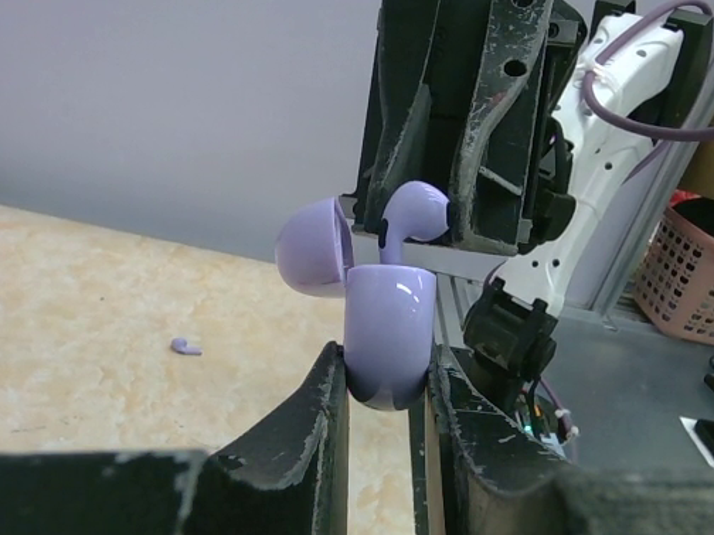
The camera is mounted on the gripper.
What distance separates point x=48, y=139 from the camera? Answer in cm.
=> 81.3
How far away does point x=153, y=101 sit from the point where this was shot? Answer in cm.
=> 78.2
Say whether point x=564, y=515 is located less than 1.7 cm from the camera that shot this. (yes/no)
=> no
What depth does the camera see point x=650, y=26 at? Answer in cm.
=> 42.5
Along the viewing direction, how far away is point x=595, y=186? Answer in cm.
=> 49.2
If I'm looking through this camera, how far away is point x=397, y=361? Answer in cm.
=> 11.8
